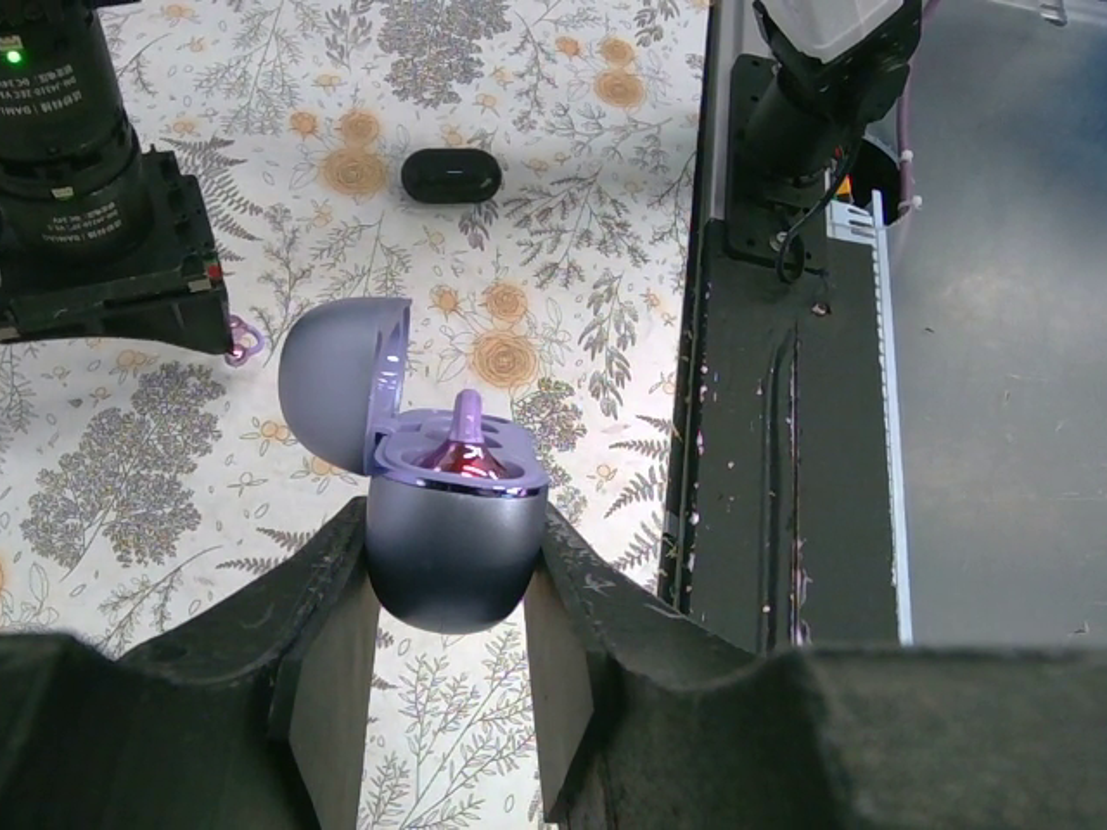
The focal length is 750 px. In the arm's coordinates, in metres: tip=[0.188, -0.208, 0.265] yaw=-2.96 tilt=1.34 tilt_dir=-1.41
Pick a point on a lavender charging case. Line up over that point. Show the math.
Lavender charging case: at (455, 526)
Spot straight below the gripper: (451, 516)
Gap right in the image ≈ -0.003 m
Gap up in the image ≈ -0.017 m
Image right, in the arm's axes = (cos(yaw), sin(yaw)) = (cos(-2.96), sin(-2.96)) = (-0.984, -0.181)
Image up, in the arm's axes = (-sin(yaw), cos(yaw)) = (0.181, -0.984)
Move = gap right * image right + gap up * image up = -0.003 * (-0.984, -0.181) + (-0.017) * (0.181, -0.984) = (0.000, 0.017) m
Goal = tip + move = (0.188, -0.208) + (0.000, 0.017) = (0.188, -0.191) m
Distance to move = sqrt(0.000^2 + 0.017^2) = 0.017 m
Lined up before moving (within 0.02 m)? 0.017 < 0.02, so yes
